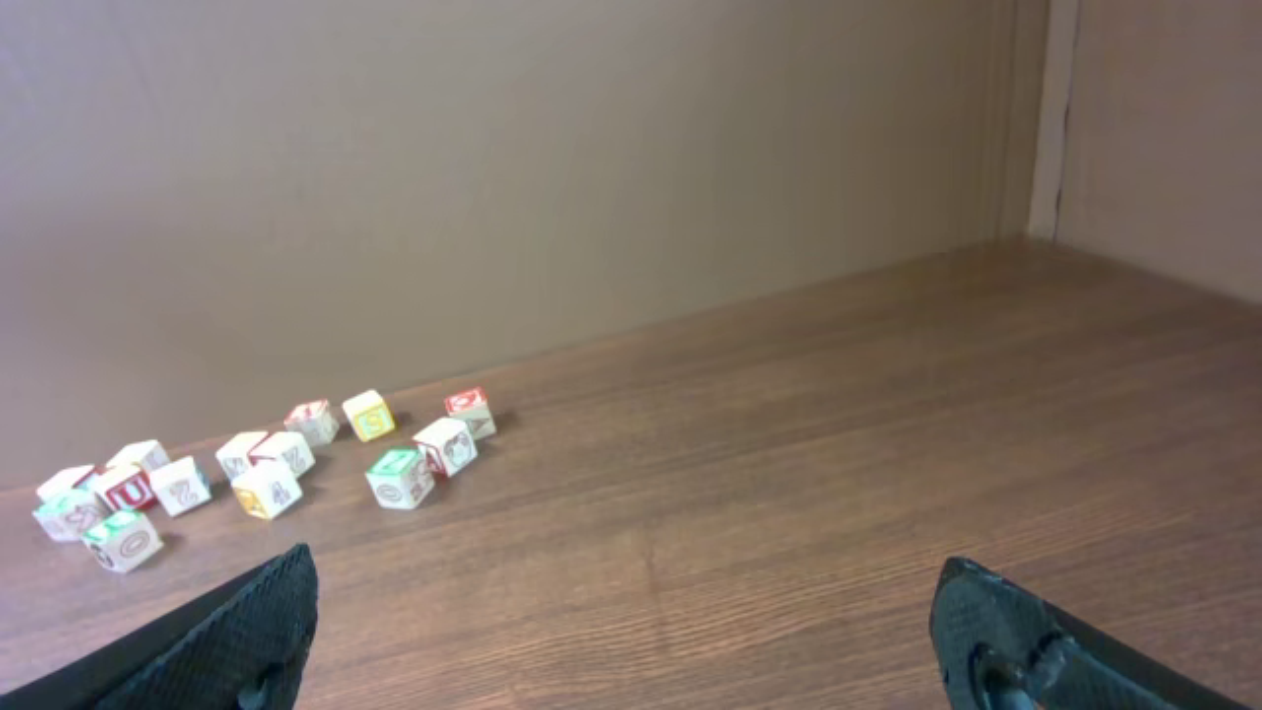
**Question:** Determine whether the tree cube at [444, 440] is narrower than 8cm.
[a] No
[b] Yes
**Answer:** [b] Yes

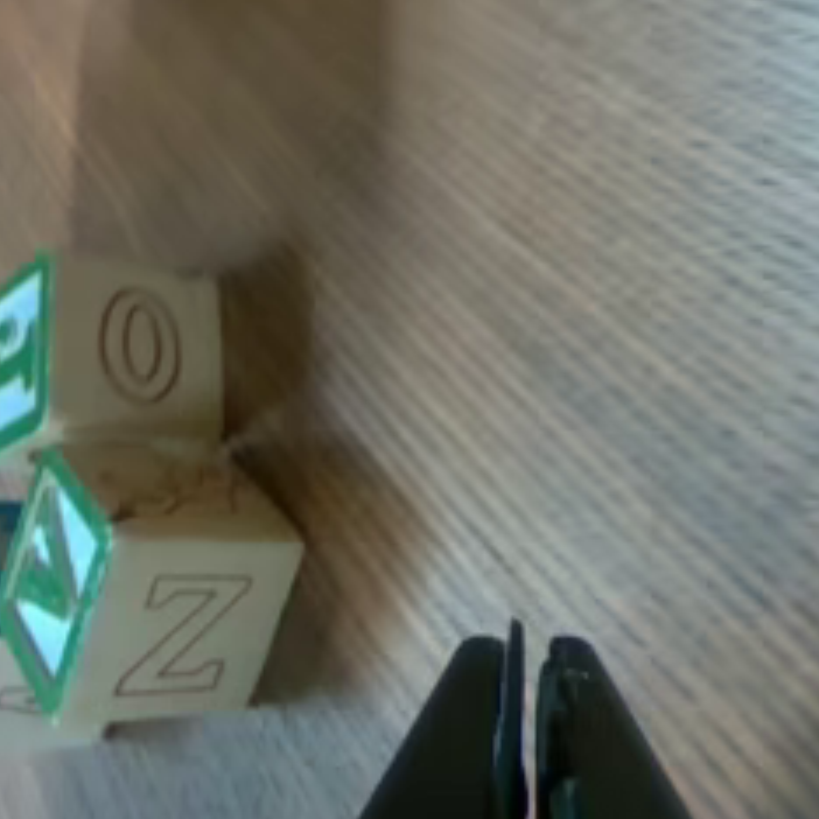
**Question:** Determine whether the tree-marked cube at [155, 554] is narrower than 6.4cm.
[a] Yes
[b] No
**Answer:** [a] Yes

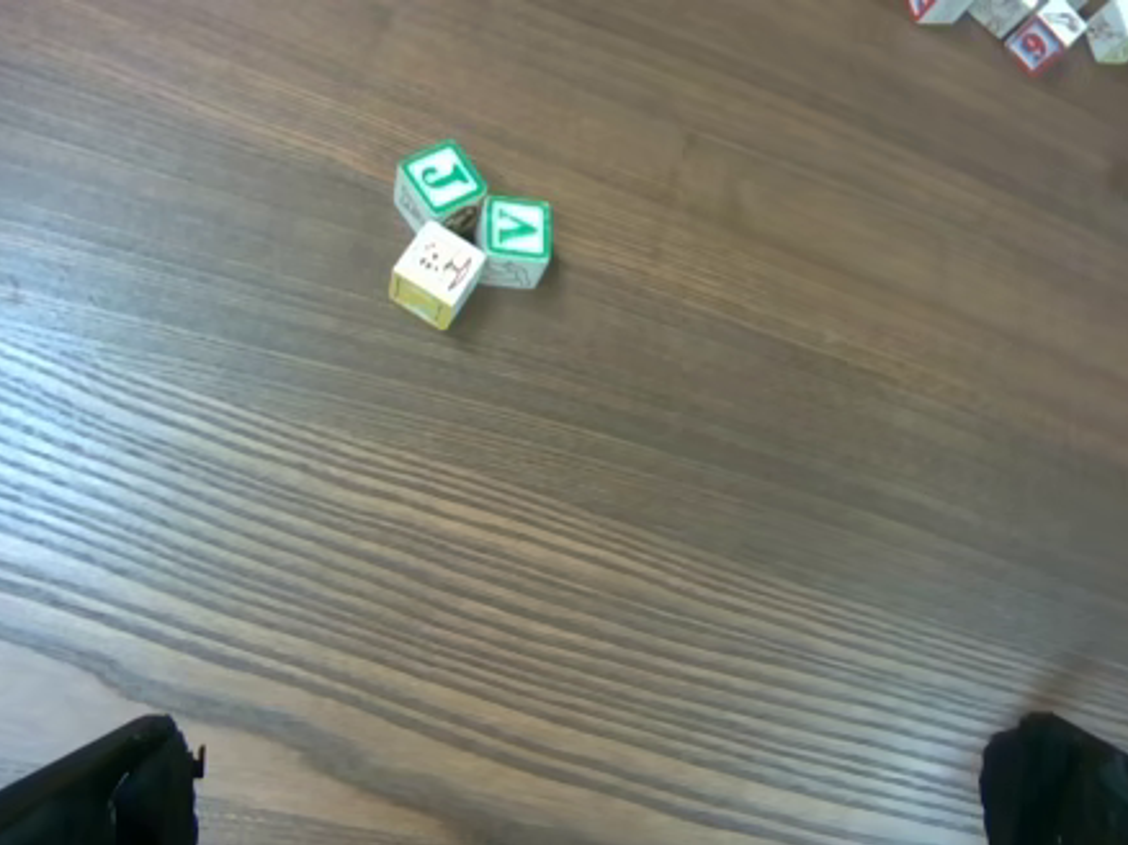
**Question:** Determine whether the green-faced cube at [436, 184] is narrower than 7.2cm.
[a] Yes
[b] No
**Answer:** [a] Yes

